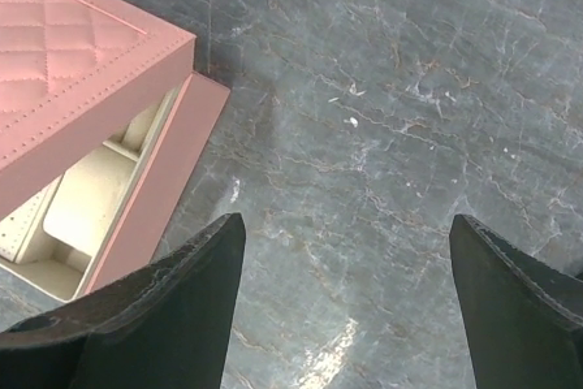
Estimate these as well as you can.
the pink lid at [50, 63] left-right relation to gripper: left
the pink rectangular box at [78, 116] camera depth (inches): 9.6
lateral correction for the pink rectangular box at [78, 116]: left
